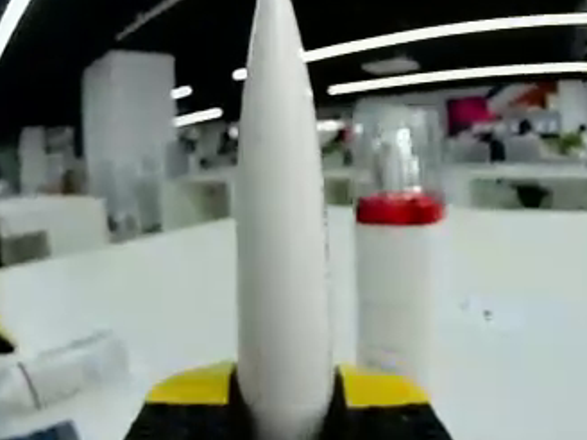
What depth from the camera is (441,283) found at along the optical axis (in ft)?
1.355

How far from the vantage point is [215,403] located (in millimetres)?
84

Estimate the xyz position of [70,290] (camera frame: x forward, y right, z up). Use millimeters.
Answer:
(459, -309, -101)

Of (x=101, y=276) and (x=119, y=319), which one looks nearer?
(x=119, y=319)

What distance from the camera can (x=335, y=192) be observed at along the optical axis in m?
2.968

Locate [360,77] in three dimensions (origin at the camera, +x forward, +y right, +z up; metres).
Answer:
(4.768, 0.895, 1.891)

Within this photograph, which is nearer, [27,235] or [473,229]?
[473,229]

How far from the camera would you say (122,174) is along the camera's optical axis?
161.19 inches

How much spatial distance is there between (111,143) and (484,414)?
454.6 cm

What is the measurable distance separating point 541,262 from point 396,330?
1.322ft

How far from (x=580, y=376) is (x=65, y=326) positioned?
0.455m

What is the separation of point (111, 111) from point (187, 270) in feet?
13.748

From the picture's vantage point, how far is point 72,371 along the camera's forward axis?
226 millimetres

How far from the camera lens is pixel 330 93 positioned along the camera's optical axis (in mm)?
4902

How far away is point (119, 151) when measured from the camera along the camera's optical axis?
4074mm

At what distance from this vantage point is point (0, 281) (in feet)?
1.608

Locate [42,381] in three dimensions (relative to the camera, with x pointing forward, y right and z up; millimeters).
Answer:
(195, -165, -109)

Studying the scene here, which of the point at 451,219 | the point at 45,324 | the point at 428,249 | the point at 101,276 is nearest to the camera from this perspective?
the point at 428,249

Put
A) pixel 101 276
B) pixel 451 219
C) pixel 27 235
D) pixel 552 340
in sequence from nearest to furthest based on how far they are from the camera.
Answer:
pixel 552 340
pixel 101 276
pixel 451 219
pixel 27 235

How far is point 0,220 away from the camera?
5.152ft

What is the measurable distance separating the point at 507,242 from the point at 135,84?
4652 mm

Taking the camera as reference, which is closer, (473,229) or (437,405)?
(437,405)

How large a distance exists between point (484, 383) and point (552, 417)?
0.057m
